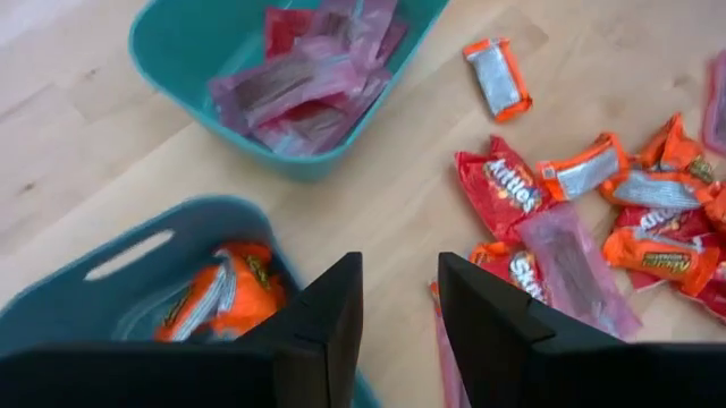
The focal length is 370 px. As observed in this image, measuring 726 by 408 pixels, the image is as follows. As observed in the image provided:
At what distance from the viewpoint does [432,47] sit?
1.069 feet

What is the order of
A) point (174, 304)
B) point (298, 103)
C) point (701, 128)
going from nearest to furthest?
1. point (174, 304)
2. point (298, 103)
3. point (701, 128)

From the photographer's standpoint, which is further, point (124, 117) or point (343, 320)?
point (124, 117)

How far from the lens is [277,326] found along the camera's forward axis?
0.062 m

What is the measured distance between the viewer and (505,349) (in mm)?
67

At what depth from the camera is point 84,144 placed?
10.62 inches

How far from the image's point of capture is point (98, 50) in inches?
11.41

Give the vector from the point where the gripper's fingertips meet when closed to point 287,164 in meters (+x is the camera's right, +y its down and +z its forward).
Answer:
(-0.056, -0.044, 0.107)

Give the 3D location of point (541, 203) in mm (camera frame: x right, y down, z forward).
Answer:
(137, -3, 286)

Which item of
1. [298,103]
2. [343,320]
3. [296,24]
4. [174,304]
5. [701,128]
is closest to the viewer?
[343,320]

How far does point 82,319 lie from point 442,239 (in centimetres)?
23.7

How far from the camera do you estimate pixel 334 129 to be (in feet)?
0.920

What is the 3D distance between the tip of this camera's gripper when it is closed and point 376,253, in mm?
165

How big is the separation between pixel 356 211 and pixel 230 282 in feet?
0.354

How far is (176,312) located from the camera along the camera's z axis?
22.1cm

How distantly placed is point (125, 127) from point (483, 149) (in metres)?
0.283

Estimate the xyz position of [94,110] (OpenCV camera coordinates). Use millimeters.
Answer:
(-207, -74, 277)

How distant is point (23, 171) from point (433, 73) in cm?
32.3

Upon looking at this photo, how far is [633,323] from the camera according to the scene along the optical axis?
28.0cm

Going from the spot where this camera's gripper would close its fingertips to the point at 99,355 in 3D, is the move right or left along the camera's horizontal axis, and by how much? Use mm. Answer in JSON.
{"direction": "left", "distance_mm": 35}

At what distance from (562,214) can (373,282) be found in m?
0.159

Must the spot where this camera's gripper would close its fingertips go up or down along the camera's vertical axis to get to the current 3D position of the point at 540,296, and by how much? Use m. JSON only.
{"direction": "down", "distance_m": 0.045}

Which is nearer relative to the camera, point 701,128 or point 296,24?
point 296,24

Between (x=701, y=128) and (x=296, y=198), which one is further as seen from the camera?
(x=701, y=128)

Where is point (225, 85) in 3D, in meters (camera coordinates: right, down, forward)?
(-0.110, -0.095, 0.284)

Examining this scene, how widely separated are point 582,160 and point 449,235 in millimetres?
121

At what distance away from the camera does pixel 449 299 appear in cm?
9.5
